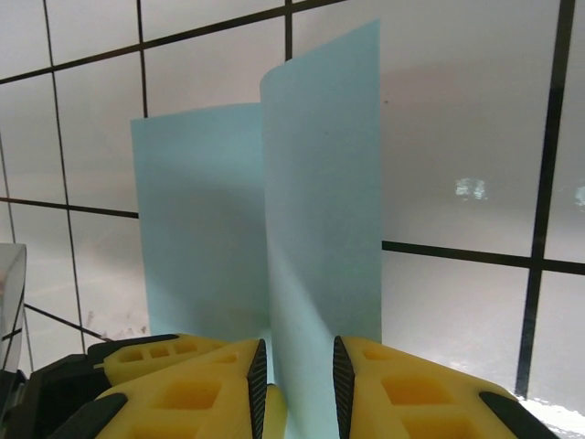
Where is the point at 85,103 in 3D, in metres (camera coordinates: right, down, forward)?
(-0.141, -0.081, 0.243)

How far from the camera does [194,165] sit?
7.86 inches

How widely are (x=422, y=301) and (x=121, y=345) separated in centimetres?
13.7

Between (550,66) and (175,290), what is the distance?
0.211 meters

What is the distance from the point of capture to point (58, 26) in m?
0.247

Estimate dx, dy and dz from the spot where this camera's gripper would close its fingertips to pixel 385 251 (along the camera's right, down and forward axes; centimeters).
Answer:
(3.7, -2.2, 5.8)

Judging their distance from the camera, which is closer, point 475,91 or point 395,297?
point 475,91

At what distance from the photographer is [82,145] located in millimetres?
253

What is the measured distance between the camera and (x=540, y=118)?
117mm

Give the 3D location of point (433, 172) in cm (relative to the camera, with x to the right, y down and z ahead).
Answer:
(5.4, -1.9, 13.6)

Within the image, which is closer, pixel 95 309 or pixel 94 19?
pixel 94 19

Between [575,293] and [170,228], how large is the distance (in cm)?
19.6

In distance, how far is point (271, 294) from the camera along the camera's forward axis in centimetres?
19.1

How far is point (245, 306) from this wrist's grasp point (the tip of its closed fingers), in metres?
0.111

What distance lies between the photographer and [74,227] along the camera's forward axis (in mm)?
274

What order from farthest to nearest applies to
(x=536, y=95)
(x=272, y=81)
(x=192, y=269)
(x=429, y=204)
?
1. (x=192, y=269)
2. (x=272, y=81)
3. (x=429, y=204)
4. (x=536, y=95)

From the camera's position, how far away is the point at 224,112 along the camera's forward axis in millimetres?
183

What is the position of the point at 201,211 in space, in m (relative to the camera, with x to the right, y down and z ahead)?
(-0.051, -0.007, 0.202)

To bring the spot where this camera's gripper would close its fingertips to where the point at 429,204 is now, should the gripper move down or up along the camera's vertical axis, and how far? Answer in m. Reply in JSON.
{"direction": "up", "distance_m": 0.042}

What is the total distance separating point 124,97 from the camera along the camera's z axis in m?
0.221

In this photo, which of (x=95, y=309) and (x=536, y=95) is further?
(x=95, y=309)

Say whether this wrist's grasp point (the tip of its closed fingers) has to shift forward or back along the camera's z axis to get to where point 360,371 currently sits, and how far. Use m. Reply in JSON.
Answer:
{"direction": "back", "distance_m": 0.022}

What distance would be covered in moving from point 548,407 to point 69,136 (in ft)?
1.026

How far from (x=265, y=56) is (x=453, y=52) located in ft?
0.268

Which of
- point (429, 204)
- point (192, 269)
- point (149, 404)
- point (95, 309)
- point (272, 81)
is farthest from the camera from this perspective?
point (95, 309)

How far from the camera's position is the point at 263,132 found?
17.4cm

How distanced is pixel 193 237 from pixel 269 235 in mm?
52
